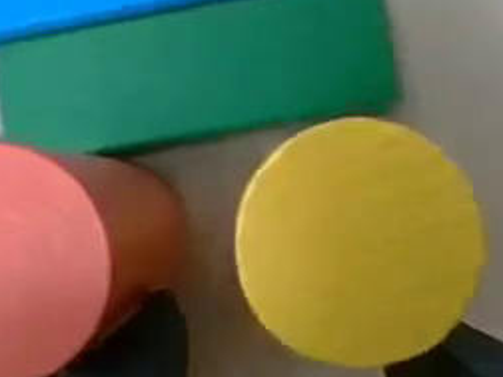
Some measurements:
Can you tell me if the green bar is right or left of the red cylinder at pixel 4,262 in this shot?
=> right
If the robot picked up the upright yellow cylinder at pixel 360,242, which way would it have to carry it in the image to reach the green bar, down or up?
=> up
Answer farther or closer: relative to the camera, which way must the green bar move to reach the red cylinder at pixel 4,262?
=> closer
